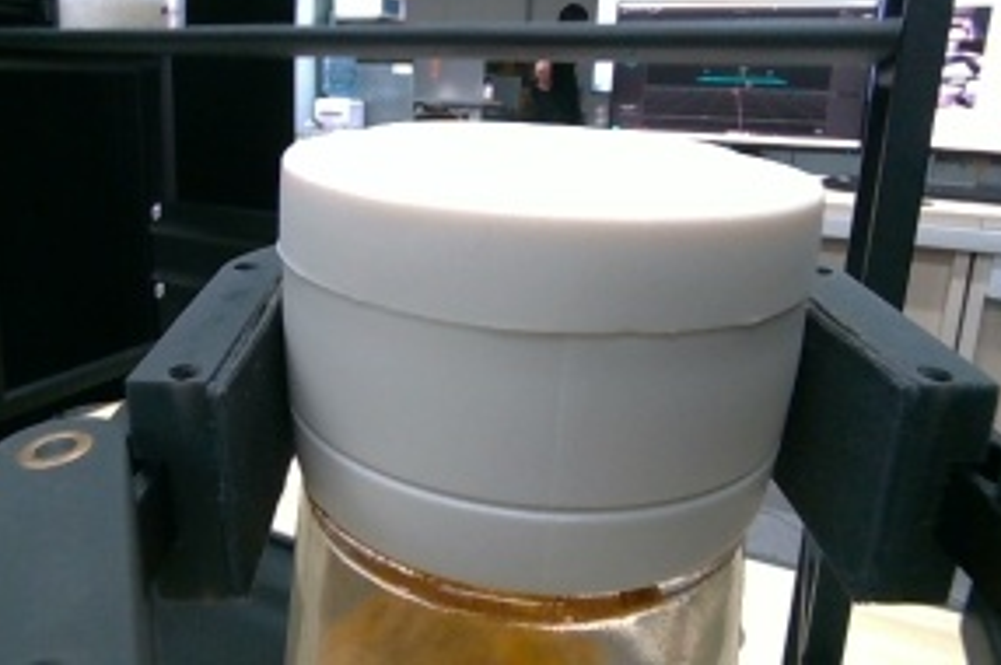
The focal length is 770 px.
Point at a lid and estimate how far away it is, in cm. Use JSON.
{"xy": [586, 232], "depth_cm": 6.2}
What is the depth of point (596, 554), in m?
0.07
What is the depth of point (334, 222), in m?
0.07
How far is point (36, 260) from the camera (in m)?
1.43
